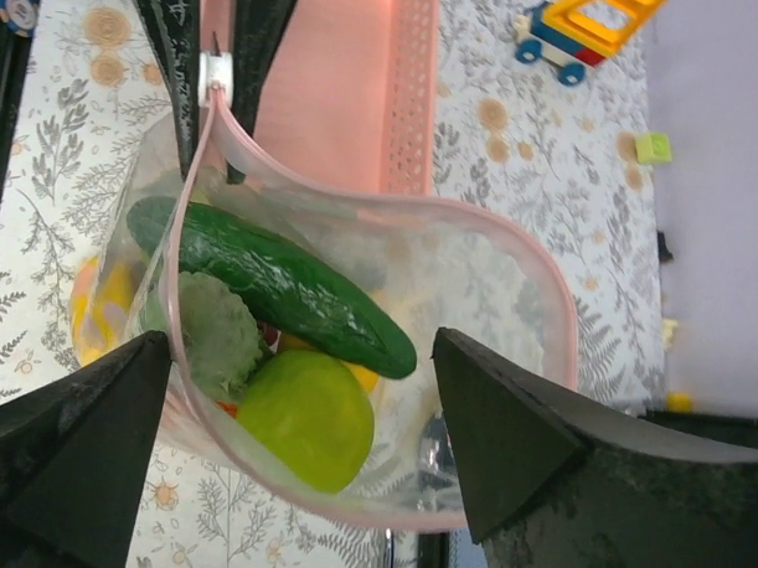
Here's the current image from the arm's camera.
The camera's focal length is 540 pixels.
### For this frame, decide whether the end effector is aligned with the cucumber to within 0.57 in.
No

### Is the cucumber still farther away than 3 in along the line the tool tip is pointing?
No

